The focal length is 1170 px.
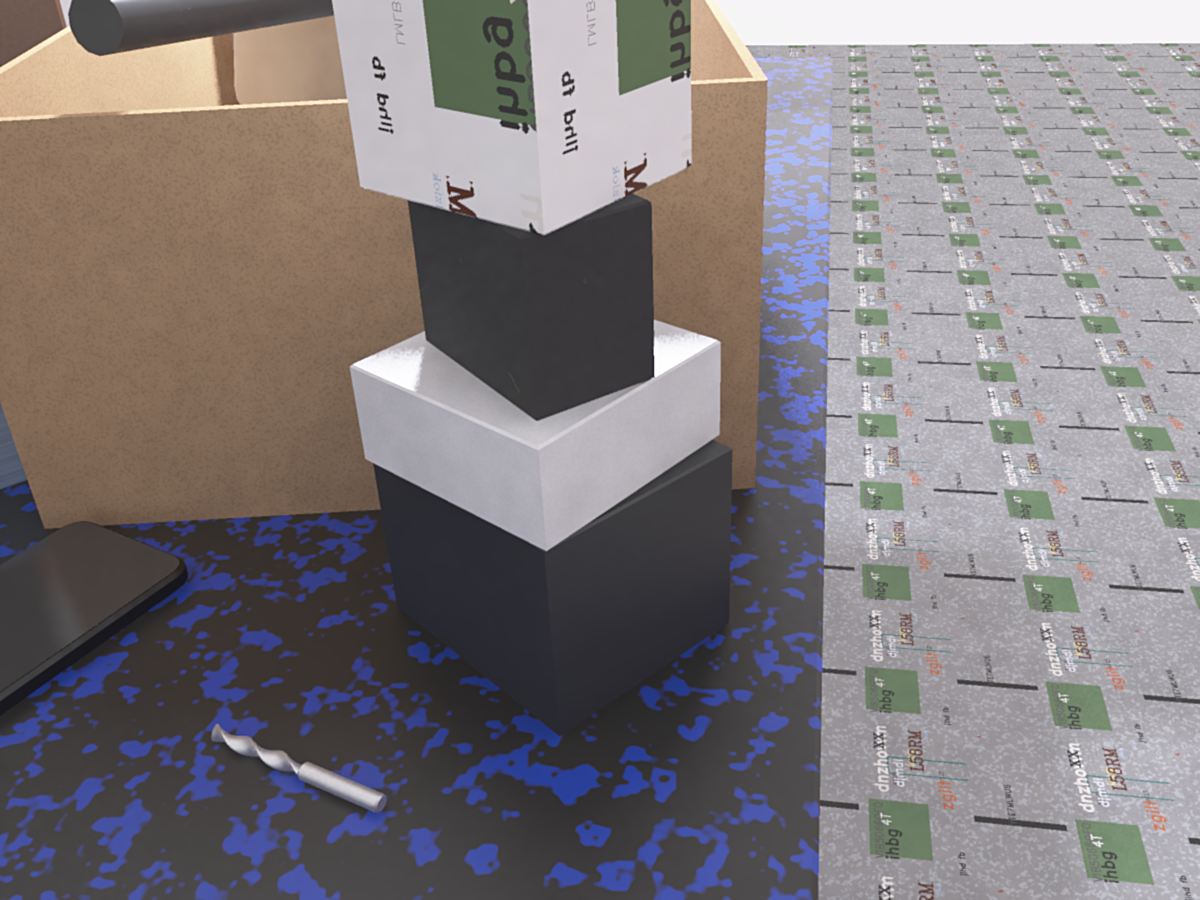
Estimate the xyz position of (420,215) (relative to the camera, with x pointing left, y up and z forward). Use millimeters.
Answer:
(54, 70, 350)

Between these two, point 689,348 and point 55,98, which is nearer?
point 689,348

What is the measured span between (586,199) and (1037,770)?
1.332 metres

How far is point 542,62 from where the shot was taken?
0.924 ft

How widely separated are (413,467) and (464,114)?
11.6 cm

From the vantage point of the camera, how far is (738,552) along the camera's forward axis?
460mm

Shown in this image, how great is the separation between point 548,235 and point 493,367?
0.051m

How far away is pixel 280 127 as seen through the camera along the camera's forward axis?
0.412 metres

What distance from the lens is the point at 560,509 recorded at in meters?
0.336

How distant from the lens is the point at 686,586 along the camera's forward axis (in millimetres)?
395

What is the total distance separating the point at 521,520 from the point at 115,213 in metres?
0.205

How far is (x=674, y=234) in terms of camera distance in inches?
17.25

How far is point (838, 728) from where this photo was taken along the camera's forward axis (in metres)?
1.513

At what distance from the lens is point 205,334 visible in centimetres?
45.2

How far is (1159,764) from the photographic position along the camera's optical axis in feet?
4.718

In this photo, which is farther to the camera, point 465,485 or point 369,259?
point 369,259

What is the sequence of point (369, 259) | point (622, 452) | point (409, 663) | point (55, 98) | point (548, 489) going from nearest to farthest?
1. point (548, 489)
2. point (622, 452)
3. point (409, 663)
4. point (369, 259)
5. point (55, 98)

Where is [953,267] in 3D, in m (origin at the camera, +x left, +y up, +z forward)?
(-0.834, 0.430, 2.771)

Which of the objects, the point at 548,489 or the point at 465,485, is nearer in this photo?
the point at 548,489

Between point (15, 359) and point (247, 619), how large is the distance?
0.450 feet

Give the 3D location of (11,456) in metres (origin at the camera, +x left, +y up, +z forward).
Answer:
(0.261, -0.003, 0.520)

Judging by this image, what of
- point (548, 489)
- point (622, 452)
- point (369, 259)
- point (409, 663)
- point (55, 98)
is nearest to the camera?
point (548, 489)

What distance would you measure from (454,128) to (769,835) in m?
0.217
